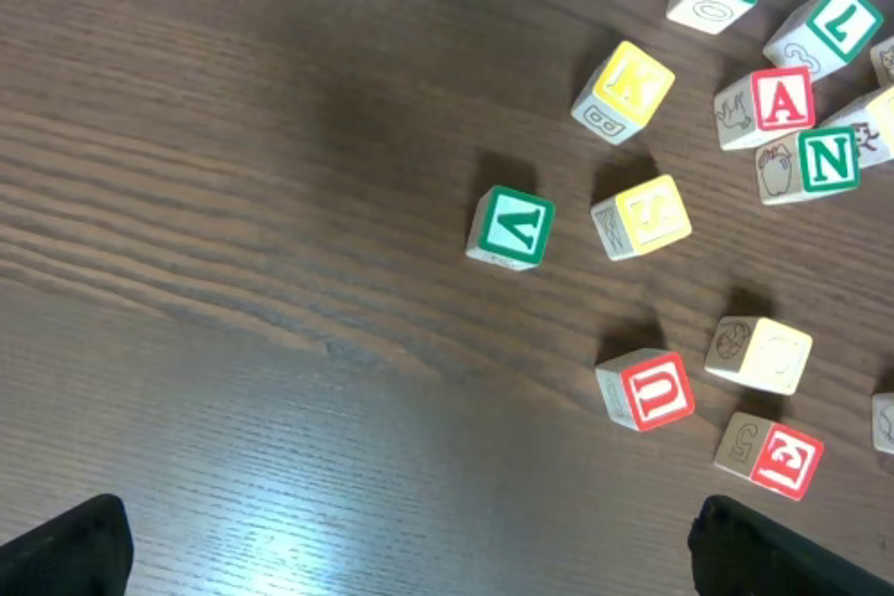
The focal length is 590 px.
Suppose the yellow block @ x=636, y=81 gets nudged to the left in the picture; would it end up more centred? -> yes
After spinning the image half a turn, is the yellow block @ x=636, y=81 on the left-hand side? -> yes
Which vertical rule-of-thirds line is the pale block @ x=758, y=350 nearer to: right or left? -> right
